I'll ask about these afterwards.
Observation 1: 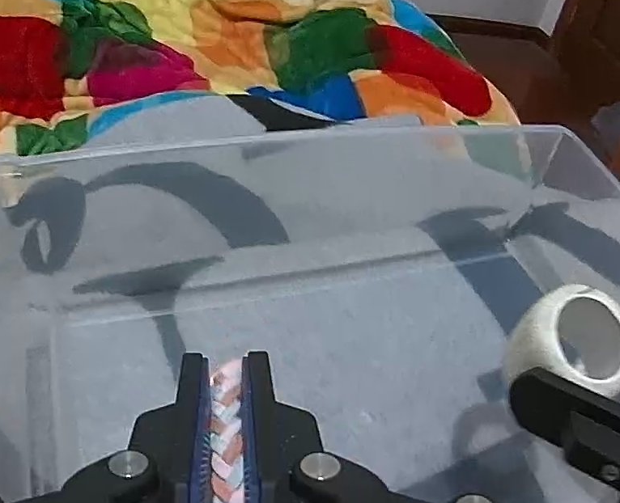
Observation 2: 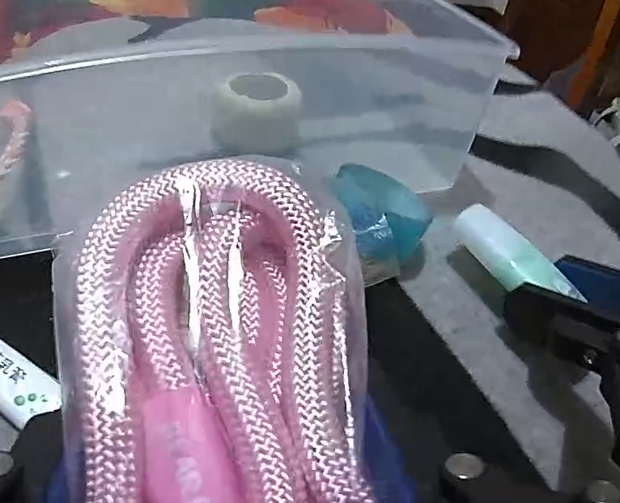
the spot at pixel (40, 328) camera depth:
14 centimeters.
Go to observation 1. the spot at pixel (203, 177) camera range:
16 centimeters.
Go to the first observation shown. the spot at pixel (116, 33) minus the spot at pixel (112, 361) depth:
38 centimeters.
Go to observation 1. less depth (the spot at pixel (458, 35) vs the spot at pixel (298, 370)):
The spot at pixel (298, 370).
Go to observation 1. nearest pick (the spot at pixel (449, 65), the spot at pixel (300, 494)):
The spot at pixel (300, 494).
